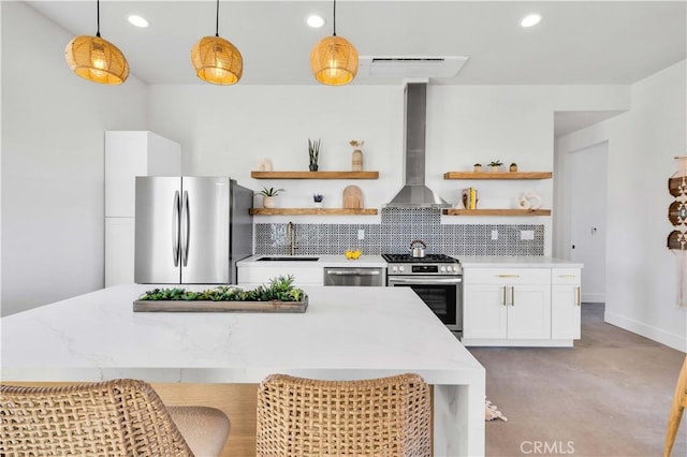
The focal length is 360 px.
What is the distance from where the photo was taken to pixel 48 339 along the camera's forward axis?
1.29 metres

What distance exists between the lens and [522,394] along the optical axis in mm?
2752

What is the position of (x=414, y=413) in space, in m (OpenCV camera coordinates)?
(0.18, 0.48, 0.93)

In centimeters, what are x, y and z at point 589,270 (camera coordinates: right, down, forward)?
(398, 68, 585)

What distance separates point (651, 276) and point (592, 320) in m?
1.06

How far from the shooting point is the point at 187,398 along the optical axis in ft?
5.04

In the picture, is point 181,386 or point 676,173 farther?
point 676,173

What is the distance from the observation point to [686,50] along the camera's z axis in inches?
135

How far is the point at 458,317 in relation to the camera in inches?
143

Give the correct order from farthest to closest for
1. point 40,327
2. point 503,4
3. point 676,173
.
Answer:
point 676,173
point 503,4
point 40,327

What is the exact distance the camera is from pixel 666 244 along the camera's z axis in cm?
383

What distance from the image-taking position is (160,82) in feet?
14.1

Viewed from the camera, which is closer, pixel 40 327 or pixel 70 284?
pixel 40 327

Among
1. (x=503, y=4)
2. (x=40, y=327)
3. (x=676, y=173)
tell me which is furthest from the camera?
(x=676, y=173)

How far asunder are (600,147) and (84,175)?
677cm

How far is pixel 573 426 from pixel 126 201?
4.18 meters

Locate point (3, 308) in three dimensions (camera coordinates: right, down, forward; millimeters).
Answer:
(-2449, 576, 2609)

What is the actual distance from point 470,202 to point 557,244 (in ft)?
8.68

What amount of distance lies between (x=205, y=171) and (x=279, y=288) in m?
3.06

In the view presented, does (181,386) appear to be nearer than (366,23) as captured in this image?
Yes

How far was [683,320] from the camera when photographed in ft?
11.9

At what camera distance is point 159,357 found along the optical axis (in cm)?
112

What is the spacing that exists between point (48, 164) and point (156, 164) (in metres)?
0.95
